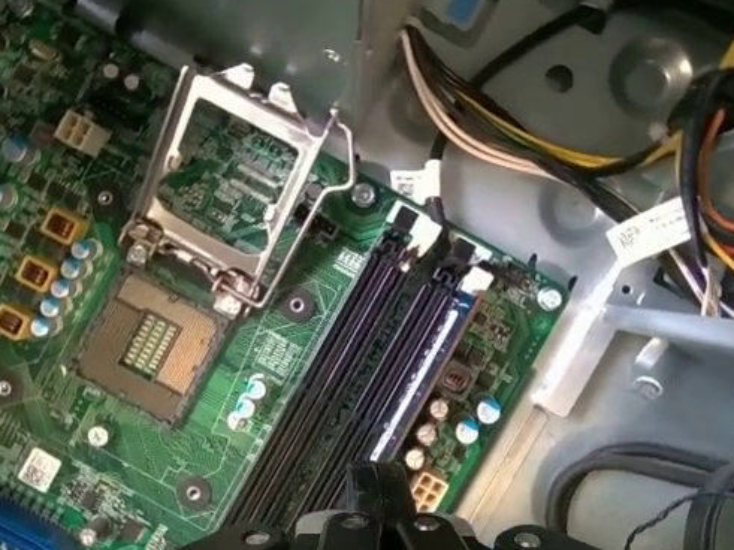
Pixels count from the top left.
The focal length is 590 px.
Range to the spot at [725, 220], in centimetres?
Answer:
I'd estimate 18.2 centimetres.
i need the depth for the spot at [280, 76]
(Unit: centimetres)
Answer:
That's 17.0 centimetres.
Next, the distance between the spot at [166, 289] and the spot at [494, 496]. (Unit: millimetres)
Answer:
Approximately 140 millimetres.
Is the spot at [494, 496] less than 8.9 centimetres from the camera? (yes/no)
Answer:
no
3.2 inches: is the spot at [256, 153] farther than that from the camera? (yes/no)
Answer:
yes
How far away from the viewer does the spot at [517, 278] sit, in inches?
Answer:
Maybe 7.9 inches.
